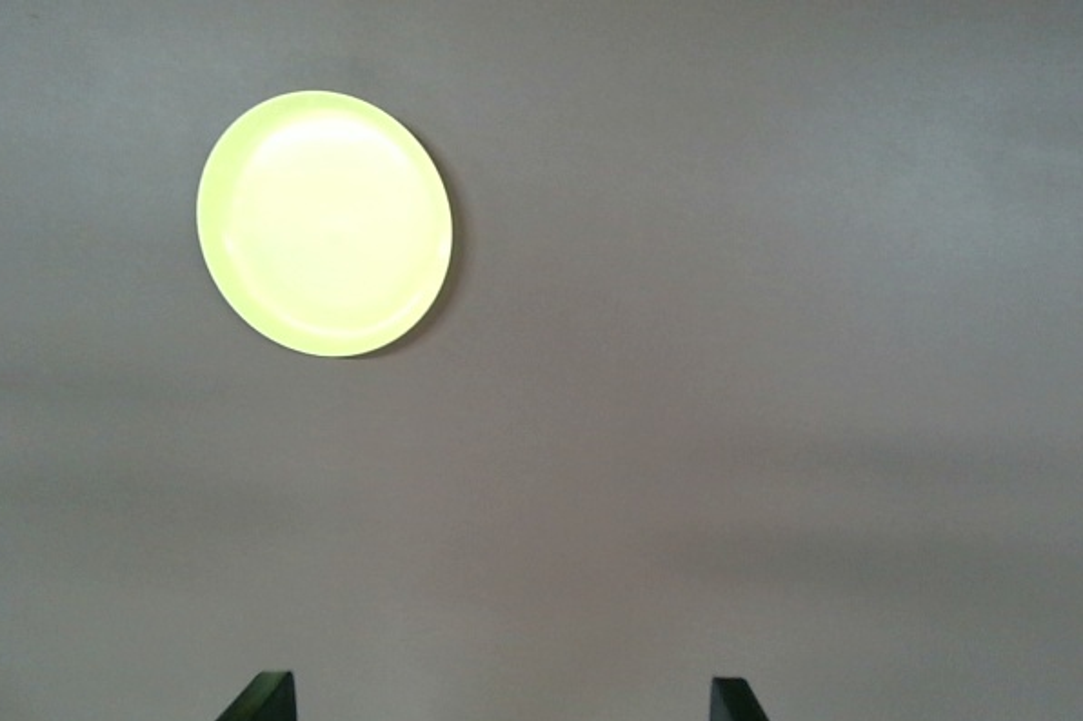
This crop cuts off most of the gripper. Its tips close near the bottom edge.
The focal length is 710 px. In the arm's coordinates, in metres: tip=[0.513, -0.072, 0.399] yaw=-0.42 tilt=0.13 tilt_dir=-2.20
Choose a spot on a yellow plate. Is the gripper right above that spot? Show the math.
Yellow plate: at (324, 209)
Where the gripper would land: (551, 393)
Offset right in the image ~ -0.164 m
Offset up in the image ~ 0.139 m
Image right, in the arm's axes = (cos(yaw), sin(yaw)) = (cos(-0.42), sin(-0.42)) = (0.913, -0.408)
Image up, in the arm's axes = (-sin(yaw), cos(yaw)) = (0.408, 0.913)
Move = offset right * image right + offset up * image up = -0.164 * (0.913, -0.408) + 0.139 * (0.408, 0.913) = (-0.093, 0.194) m
New position = tip + move = (0.513, -0.072) + (-0.093, 0.194) = (0.420, 0.122) m
Length of the move = sqrt((-0.093)**2 + 0.194**2) = 0.215 m
Lined up (within 0.02 m)? 0.215 >= 0.02, so no
